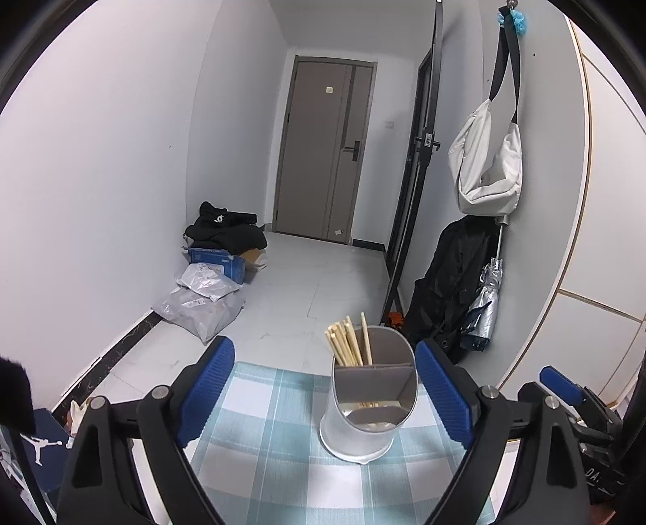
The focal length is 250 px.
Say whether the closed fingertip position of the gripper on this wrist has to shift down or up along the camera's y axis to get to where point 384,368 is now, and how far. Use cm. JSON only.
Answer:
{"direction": "down", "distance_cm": 8.1}

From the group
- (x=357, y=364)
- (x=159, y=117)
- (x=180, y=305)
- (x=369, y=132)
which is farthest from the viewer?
(x=369, y=132)

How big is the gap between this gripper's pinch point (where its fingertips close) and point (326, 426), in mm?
240

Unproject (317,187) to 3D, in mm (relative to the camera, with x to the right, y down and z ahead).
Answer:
(-47, -914, 2460)

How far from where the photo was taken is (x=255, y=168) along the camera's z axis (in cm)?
205.6

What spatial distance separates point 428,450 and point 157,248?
1.266 m

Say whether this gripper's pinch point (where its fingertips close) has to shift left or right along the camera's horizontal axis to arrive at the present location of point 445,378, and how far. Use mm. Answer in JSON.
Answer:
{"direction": "right", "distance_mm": 46}

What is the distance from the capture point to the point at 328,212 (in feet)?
8.383

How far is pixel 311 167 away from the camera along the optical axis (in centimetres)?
238.3

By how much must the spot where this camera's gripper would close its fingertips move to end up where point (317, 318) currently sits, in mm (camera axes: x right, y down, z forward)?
(-27, 198, 1230)

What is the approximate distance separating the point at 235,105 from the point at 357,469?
6.380 ft

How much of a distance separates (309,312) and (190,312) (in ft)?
2.142

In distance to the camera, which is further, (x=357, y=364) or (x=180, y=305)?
(x=180, y=305)

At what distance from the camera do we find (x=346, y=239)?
104.27 inches

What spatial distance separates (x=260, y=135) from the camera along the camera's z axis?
194.9 cm

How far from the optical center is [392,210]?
96.22 inches

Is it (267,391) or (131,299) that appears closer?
(267,391)

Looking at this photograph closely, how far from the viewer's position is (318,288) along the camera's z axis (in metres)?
1.684

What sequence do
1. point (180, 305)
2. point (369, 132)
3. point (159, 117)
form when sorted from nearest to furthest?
1. point (159, 117)
2. point (180, 305)
3. point (369, 132)

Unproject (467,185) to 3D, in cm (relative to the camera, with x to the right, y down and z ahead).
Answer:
(33.0, -20.6, 46.9)

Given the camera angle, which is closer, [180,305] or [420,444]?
[420,444]

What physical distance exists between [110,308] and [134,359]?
0.246 meters

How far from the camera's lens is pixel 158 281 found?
1058 millimetres

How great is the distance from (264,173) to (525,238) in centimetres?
234.6

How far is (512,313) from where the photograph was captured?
1.441 feet

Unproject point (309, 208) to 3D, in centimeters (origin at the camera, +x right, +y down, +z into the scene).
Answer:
(-13.3, -71.3, 256.5)

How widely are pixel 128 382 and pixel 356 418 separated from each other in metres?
0.959
